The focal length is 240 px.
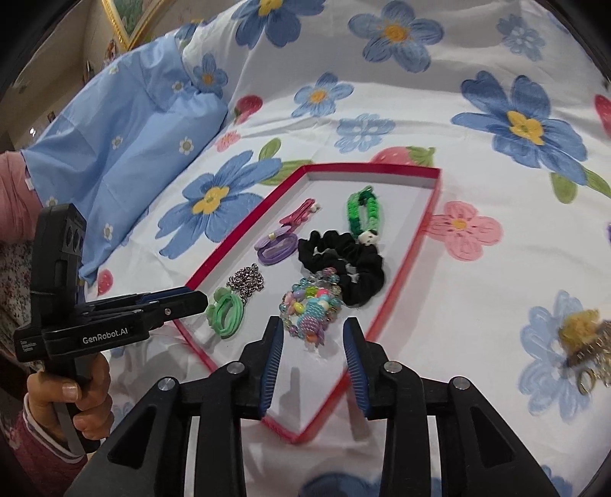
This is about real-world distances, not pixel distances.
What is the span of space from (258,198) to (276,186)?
34 millimetres

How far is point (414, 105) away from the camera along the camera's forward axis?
0.330m

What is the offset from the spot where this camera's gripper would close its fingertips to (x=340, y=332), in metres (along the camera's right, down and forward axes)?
(0.022, 0.018, 0.047)

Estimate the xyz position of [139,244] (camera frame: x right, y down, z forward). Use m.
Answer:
(-0.367, -0.038, 0.407)

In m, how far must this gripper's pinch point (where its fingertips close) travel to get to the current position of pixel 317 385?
0.057

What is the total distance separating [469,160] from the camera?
236 mm

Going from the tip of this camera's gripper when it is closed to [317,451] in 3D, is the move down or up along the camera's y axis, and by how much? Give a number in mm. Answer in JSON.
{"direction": "down", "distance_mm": 81}

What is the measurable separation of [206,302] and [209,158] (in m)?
0.485

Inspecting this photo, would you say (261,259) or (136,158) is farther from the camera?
(136,158)

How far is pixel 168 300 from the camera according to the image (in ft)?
0.511

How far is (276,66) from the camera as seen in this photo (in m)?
0.422

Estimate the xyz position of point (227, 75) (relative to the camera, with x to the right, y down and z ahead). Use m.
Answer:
(-0.243, -0.542, 0.493)

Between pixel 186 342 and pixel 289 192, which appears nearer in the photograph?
pixel 186 342

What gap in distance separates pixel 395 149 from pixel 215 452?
368 mm

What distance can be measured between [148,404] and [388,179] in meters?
0.308

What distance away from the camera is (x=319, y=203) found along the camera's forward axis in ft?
0.989

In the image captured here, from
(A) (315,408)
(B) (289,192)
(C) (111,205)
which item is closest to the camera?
(A) (315,408)

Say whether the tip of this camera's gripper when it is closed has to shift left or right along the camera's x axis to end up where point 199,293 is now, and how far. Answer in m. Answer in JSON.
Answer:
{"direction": "left", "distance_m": 0.093}

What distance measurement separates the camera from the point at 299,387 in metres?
0.156

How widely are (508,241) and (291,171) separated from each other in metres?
0.329

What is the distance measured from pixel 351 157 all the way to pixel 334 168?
0.059 metres

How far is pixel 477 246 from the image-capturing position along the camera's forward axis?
17.7 centimetres

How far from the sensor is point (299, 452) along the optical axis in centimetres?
10.8

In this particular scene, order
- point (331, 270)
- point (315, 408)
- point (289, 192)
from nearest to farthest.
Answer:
1. point (315, 408)
2. point (331, 270)
3. point (289, 192)

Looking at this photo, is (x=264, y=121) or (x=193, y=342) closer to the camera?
(x=193, y=342)

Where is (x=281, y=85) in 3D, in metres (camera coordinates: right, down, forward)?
(-0.072, -0.441, 0.462)

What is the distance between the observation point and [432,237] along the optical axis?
0.203 metres
